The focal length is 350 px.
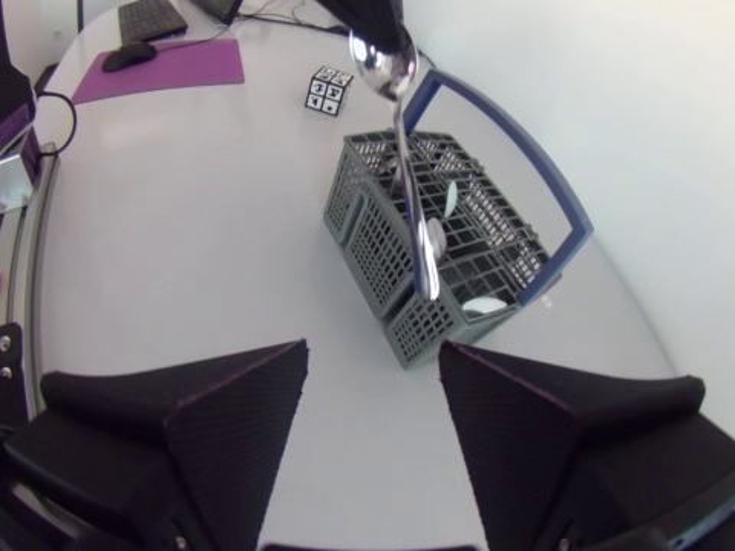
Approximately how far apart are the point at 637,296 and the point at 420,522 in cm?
60.2

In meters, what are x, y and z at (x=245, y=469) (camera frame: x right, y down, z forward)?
(-0.031, 0.049, 0.075)

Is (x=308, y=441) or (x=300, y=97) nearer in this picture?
(x=308, y=441)

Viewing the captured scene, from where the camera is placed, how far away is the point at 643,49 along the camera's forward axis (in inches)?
15.11

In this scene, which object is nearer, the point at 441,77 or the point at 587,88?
the point at 441,77

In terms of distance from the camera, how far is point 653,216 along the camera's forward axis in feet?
1.598

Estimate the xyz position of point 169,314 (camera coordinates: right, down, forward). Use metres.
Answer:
(-0.190, 0.039, 0.295)

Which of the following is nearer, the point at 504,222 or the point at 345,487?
the point at 345,487

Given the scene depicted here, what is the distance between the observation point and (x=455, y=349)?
0.103 metres

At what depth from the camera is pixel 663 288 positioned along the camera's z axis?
492mm

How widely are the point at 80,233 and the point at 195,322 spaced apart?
0.191m

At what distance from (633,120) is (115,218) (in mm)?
836

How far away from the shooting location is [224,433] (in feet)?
0.213

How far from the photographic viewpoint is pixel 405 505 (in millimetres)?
263

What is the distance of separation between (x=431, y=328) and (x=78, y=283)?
1.169 ft

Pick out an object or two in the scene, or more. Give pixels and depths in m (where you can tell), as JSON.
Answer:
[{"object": "grey basket", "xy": [368, 244], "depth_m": 0.336}, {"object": "small patterned cube", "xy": [331, 89], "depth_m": 0.509}, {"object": "metal spoon", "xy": [403, 146]}]

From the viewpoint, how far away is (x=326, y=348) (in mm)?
329

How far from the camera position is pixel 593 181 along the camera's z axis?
0.583 m
